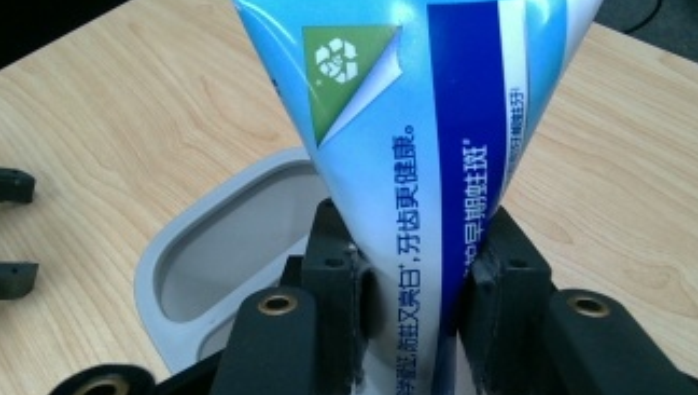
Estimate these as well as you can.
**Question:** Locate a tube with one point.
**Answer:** (419, 173)

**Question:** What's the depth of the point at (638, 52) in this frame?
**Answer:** Around 0.326 m.

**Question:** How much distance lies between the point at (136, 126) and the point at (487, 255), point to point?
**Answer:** Around 0.321 m.

